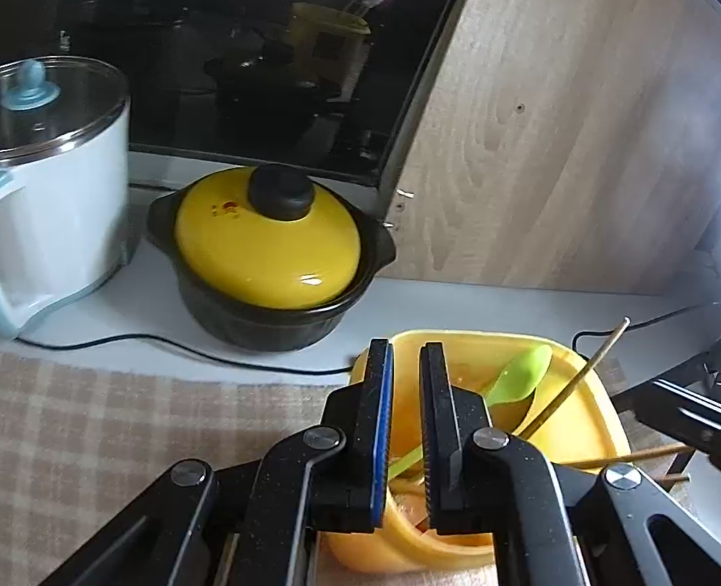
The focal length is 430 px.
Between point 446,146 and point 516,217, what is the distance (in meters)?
0.125

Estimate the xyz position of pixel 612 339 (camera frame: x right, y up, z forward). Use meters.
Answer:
(0.144, -0.030, 0.219)

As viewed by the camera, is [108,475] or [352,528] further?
[108,475]

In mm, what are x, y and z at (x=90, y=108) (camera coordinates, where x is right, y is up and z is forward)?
(-194, 121, 240)

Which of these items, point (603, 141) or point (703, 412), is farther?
point (603, 141)

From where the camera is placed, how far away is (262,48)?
371 mm

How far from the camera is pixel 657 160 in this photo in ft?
1.375

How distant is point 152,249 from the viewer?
1.222 feet

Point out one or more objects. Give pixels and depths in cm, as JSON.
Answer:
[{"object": "yellow lid", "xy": [270, 251], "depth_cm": 28.5}, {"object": "white electric kettle", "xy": [43, 195], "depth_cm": 21.8}]

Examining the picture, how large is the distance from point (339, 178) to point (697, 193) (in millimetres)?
516

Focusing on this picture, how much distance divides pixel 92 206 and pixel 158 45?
0.198 meters

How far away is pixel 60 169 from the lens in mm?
219

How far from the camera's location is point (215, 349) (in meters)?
0.326

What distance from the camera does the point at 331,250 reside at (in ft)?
1.024

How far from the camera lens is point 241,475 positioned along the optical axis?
0.258ft

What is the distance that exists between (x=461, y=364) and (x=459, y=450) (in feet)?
0.500

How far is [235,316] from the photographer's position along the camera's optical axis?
0.279m

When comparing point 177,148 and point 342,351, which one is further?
point 177,148
